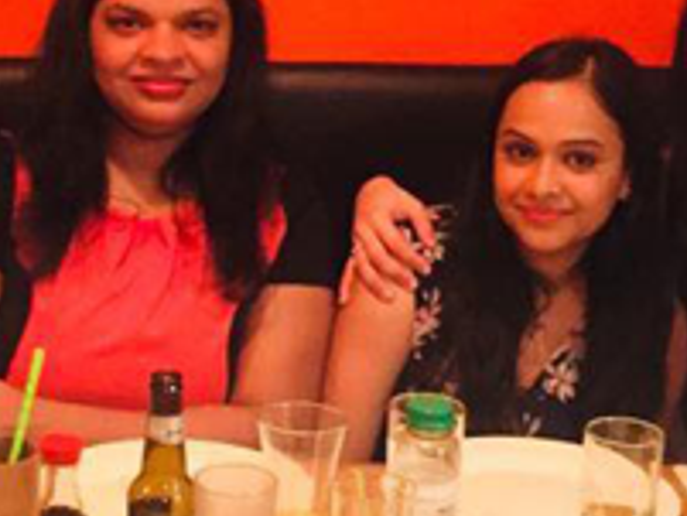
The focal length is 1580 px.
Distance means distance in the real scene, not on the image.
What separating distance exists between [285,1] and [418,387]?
0.91 meters

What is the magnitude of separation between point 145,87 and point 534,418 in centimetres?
73

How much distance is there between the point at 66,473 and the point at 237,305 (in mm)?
763

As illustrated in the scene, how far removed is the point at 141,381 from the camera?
2.35 metres

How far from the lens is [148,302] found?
234 centimetres

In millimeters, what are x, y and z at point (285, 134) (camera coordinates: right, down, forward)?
(-102, -215, 2764)

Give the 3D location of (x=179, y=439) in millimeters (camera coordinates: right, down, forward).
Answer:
(-148, 163, 1425)

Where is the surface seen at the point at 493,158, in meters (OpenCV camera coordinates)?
(0.21, -0.14, 2.32)

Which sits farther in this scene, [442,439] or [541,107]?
[541,107]

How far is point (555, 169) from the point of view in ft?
7.33

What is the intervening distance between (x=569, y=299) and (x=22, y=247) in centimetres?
81

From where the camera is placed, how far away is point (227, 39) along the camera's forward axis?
7.66 feet

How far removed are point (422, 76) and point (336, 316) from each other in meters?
0.59

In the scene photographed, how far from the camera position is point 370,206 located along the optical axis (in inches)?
92.4

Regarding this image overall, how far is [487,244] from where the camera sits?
235cm

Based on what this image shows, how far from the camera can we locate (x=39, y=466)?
1419 millimetres

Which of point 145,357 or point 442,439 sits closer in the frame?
point 442,439

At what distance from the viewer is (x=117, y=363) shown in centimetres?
233

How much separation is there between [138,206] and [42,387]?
12.2 inches

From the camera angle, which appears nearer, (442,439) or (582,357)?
(442,439)

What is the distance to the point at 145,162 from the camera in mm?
2411
